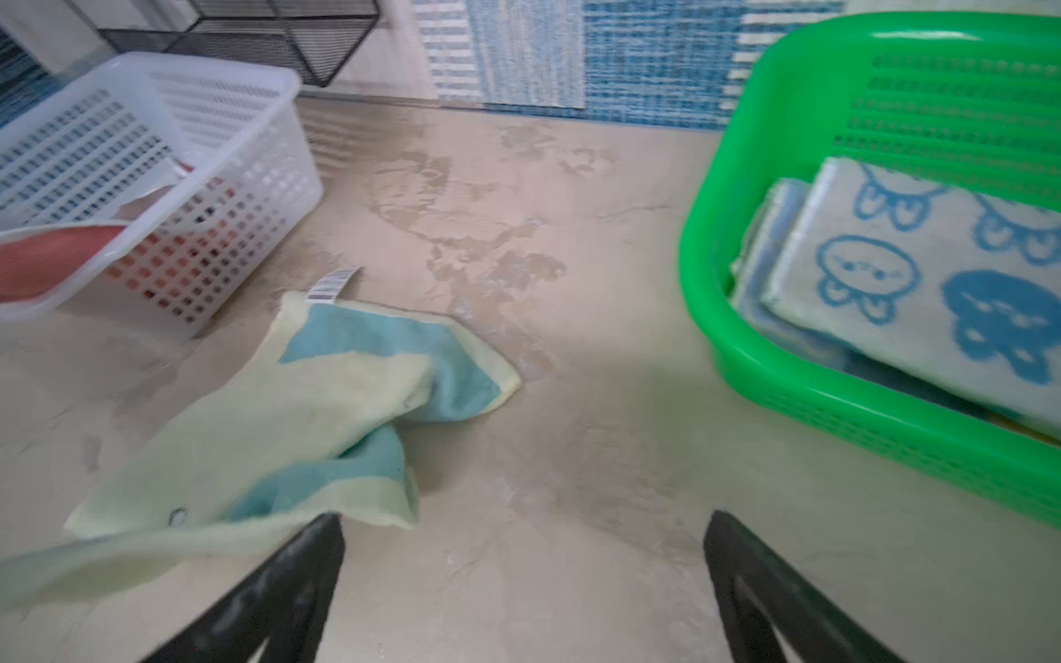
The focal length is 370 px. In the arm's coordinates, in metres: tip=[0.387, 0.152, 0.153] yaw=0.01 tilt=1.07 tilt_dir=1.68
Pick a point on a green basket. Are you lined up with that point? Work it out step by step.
Green basket: at (930, 95)
Going straight down, the gripper lands at: (564, 569)
Offset right in the picture ≈ 0.259 m
Offset up in the picture ≈ 0.239 m
Picture right, in the arm's axes = (cos(yaw), sin(yaw)) = (cos(0.01), sin(0.01)) = (1.000, 0.010)
Picture up, in the arm's axes = (-sin(yaw), cos(yaw)) = (-0.010, 1.000)
Move = offset right × picture right + offset up × picture up = 0.259 × (1.000, 0.010) + 0.239 × (-0.010, 1.000) = (0.257, 0.242) m
Target = tip + move = (0.387, 0.152) + (0.257, 0.242) = (0.644, 0.394) m
Length of the move = √(0.257² + 0.242²) = 0.353 m
Lined up (within 0.02 m)? 0.353 ≥ 0.02, so no
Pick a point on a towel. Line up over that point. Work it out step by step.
Towel: at (282, 450)
Going straight down, the gripper lands at: (564, 569)
Offset right in the picture ≈ -0.175 m
Offset up in the picture ≈ 0.064 m
Picture right, in the arm's axes = (cos(yaw), sin(yaw)) = (cos(0.01), sin(0.01)) = (1.000, 0.010)
Picture up, in the arm's axes = (-sin(yaw), cos(yaw)) = (-0.010, 1.000)
Move = offset right × picture right + offset up × picture up = -0.175 × (1.000, 0.010) + 0.064 × (-0.010, 1.000) = (-0.176, 0.062) m
Target = tip + move = (0.387, 0.152) + (-0.176, 0.062) = (0.211, 0.214) m
Length of the move = √((-0.176)² + 0.062²) = 0.187 m
Lined up before moving (within 0.02 m)? 0.187 ≥ 0.02, so no
